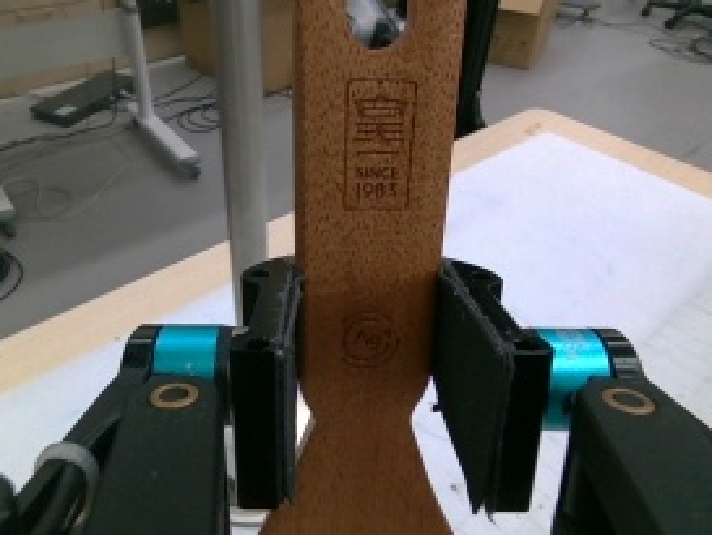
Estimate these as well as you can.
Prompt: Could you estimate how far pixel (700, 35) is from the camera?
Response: Approx. 3367 mm.

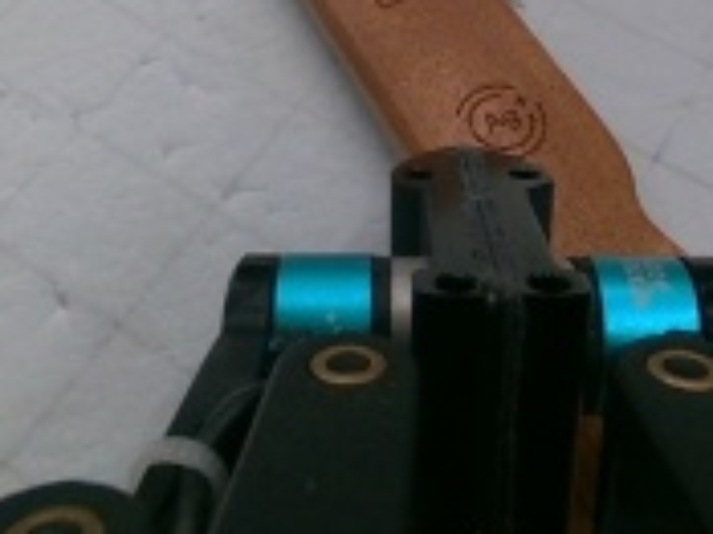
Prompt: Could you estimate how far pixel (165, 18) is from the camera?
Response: Approx. 133 mm.

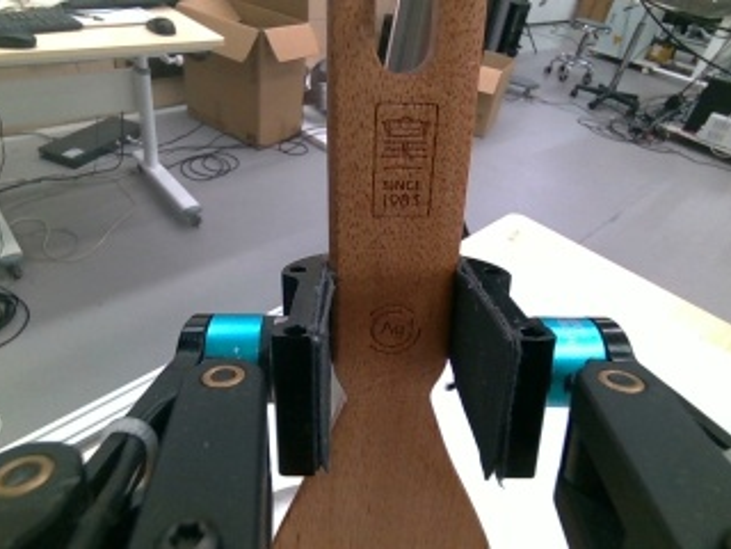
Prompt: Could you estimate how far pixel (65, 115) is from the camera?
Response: Approx. 1621 mm.

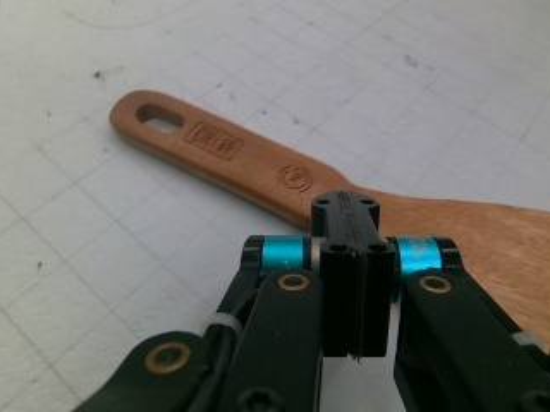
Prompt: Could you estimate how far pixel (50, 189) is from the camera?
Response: Approx. 138 mm.

